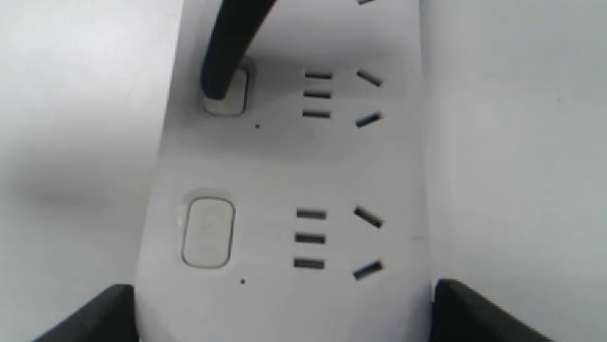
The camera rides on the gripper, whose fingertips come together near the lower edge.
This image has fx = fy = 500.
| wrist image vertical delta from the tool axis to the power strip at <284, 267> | up 2.2 cm |
